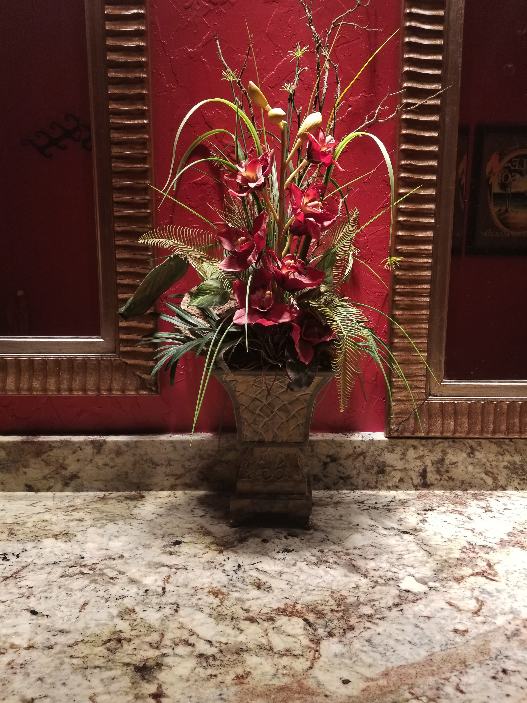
physical length of the floral arrangement @ <270, 245>:
0.64m.
true width of the floral arrangement @ <270, 245>:
0.43m.
approx. length of the decorative urn vase @ <272, 445>:
0.26m.
the palm leaf @ <347, 341>_width:
0.07m.
